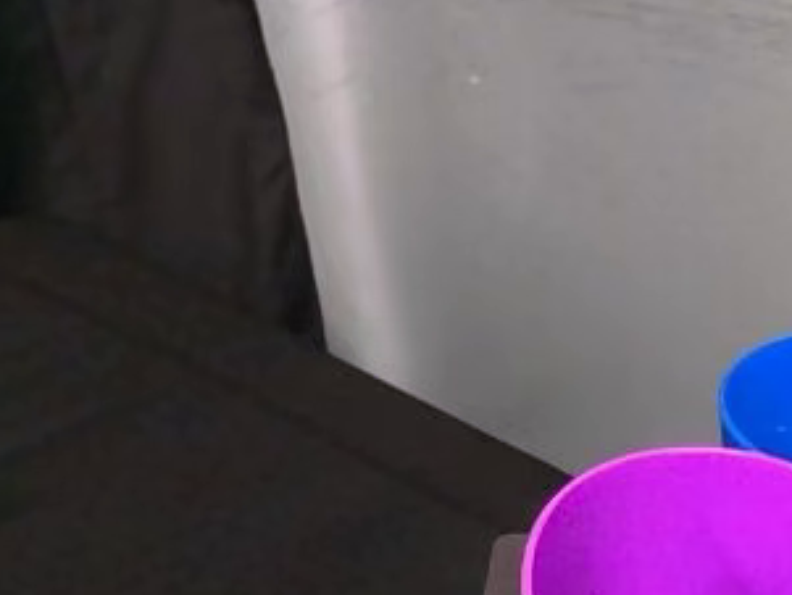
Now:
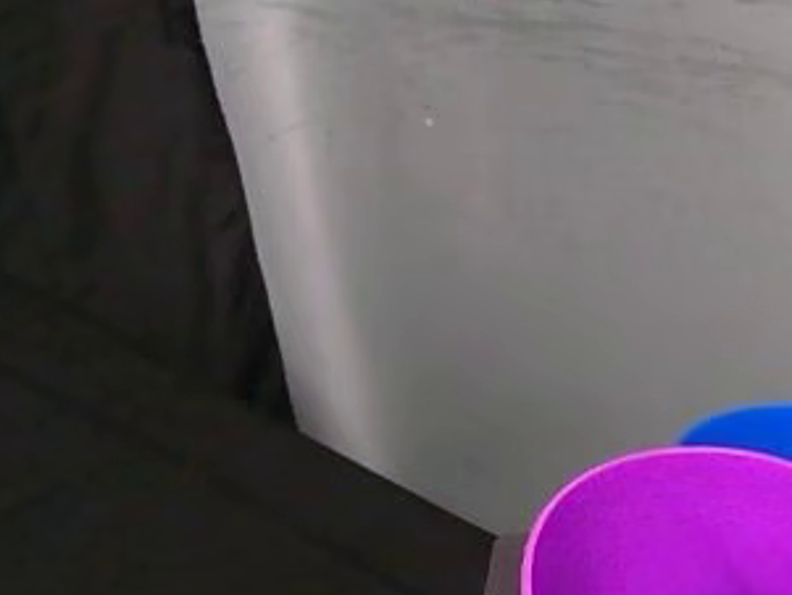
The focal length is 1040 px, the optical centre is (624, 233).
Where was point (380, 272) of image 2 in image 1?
[420, 230]
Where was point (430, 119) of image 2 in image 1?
[475, 77]
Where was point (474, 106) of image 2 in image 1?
[520, 63]
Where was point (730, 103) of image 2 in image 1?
[776, 60]
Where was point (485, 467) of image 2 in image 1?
[519, 425]
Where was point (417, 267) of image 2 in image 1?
[457, 224]
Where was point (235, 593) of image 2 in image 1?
[293, 508]
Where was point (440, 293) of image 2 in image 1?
[480, 251]
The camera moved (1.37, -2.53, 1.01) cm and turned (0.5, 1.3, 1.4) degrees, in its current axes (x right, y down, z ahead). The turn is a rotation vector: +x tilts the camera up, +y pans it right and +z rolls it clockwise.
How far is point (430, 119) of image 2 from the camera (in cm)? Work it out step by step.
Same point in image 1: (475, 77)
Lens distortion: small
With the camera's turn undone = (475, 77) rotated by (-0.5, -1.3, -1.4) degrees = (447, 90)
Shift in y = 90 - 119 = -29 px
Pixels from centre = 90 - 233 = -143 px
Depth = (focal length * move down - pixels from centre * move ahead) / shift = (1040 * (-2.53) - (-143) * 1.01) / (-29) = (-2631.2 - (-144.43)) / (-29) = -2486.77 / (-29) = 85.8 cm
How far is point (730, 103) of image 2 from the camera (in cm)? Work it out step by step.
Same point in image 1: (776, 60)
Lens distortion: small
With the camera's turn undone = (776, 60) rotated by (-0.5, -1.3, -1.4) degrees = (748, 66)
Shift in y = 66 - 103 = -37 px
Pixels from centre = 66 - 233 = -167 px
Depth = (focal length * move down - pixels from centre * move ahead) / shift = (1040 * (-2.53) - (-167) * 1.01) / (-37) = (-2631.2 - (-168.67)) / (-37) = -2462.53 / (-37) = 66.6 cm
